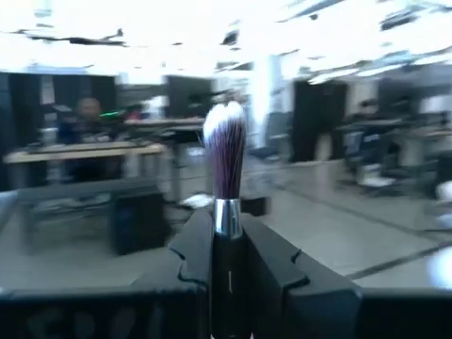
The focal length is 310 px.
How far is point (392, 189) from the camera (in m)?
3.782
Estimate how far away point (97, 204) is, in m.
2.778
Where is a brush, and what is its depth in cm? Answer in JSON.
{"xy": [226, 249], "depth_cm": 8.5}
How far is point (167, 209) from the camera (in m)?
2.525
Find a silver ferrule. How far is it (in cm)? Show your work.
Position in the image: (228, 229)
Endpoints: (226, 200), (229, 237)
Span in pixels = sqrt((229 - 226)**2 + (237 - 200)**2) = 37 px
True span ~ 1.1 cm
Depth = focal length * true span / span in pixels = 310 * 1.1 / 37 = 9.2 cm
